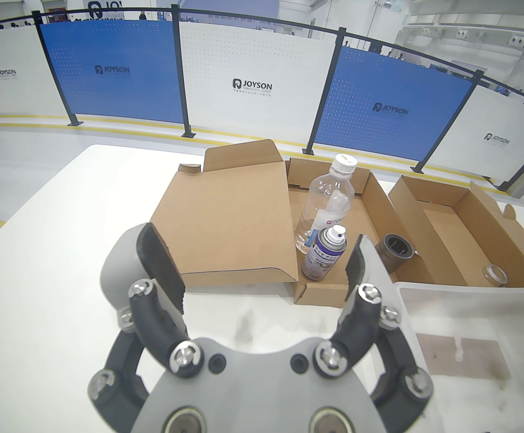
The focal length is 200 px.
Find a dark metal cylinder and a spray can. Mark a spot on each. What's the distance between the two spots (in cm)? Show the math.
Dark metal cylinder: pixel (396, 246), depth: about 32.4 cm
Spray can: pixel (325, 254), depth: about 27.5 cm
Gap across the image: about 13.9 cm
Depth gap = 32.4 - 27.5 = 4.9 cm
Total distance = sqrt(gap across the image^2 + depth gap^2) = sqrt(13.9^2 + 4.9^2) = 14.7 cm
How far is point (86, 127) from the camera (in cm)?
220.6
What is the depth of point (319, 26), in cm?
174.6
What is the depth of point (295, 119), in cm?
214.4
